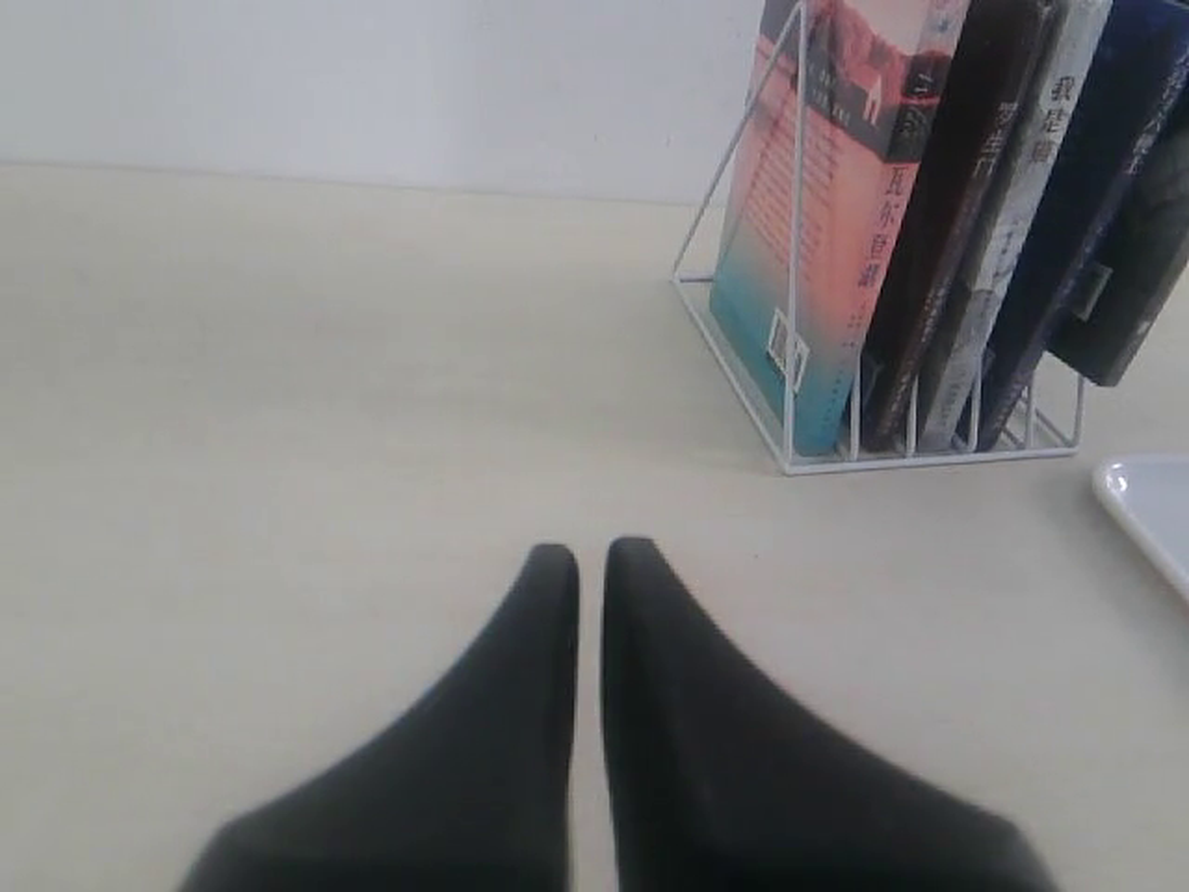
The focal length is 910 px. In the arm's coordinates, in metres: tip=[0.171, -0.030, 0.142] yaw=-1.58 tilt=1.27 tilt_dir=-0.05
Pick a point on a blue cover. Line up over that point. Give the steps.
Blue cover: at (1141, 64)
Spot straight below the gripper: below the picture
Offset right in the picture: about 0.224 m
Offset up in the picture: about 0.306 m
Picture right, in the arm's axes = (cos(yaw), sin(yaw)) = (cos(-1.58), sin(-1.58)) = (-0.009, -1.000)
Picture up, in the arm's axes = (-sin(yaw), cos(yaw)) = (1.000, -0.009)
Move = offset right * picture right + offset up * picture up = 0.224 * (-0.009, -1.000) + 0.306 * (1.000, -0.009) = (0.304, -0.227) m
Target = tip + move = (0.171, -0.030) + (0.304, -0.227) = (0.475, -0.257) m
Distance to move = sqrt(0.304^2 + (-0.227)^2) = 0.379 m
Lined up before moving (within 0.02 m)? 0.379 >= 0.02, so no
